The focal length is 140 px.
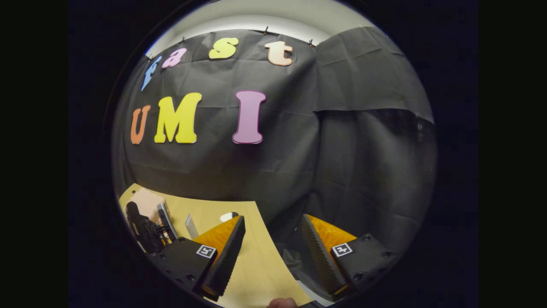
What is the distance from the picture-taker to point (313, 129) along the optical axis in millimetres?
837

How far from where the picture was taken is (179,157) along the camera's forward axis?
666 mm

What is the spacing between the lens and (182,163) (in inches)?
26.61
